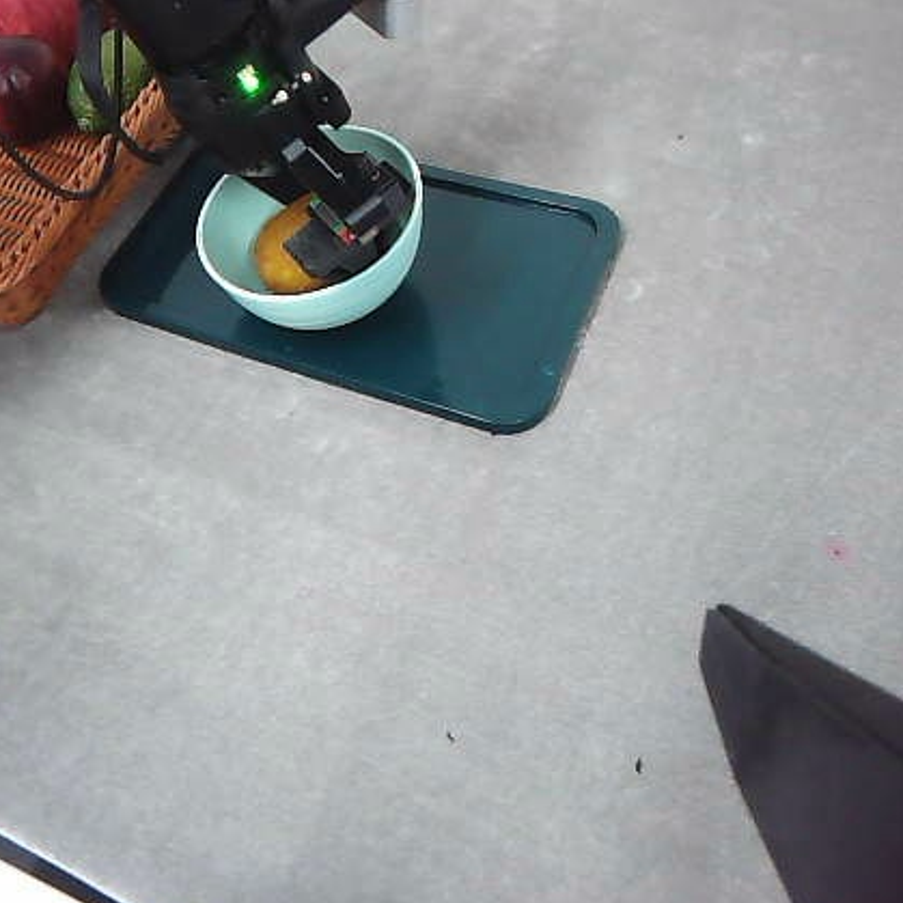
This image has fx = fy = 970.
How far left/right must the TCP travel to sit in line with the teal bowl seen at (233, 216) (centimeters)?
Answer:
From here, 5.9 centimeters left.
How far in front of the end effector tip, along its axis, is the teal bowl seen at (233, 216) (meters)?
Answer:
About 0.415 meters.
